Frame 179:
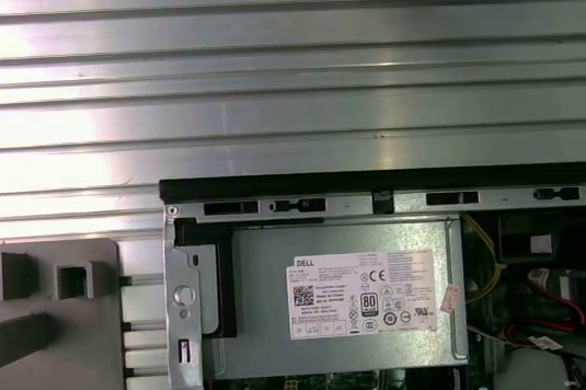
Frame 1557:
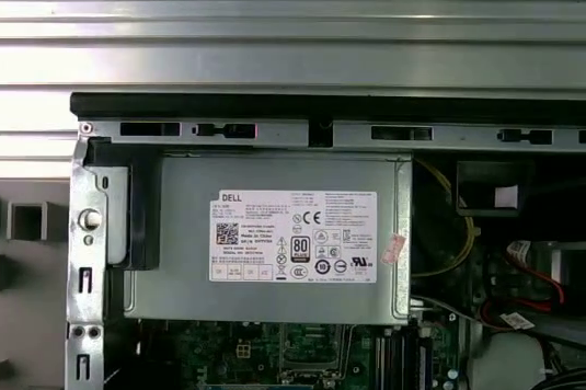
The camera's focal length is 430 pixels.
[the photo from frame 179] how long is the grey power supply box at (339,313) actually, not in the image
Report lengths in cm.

About 10.9 cm.

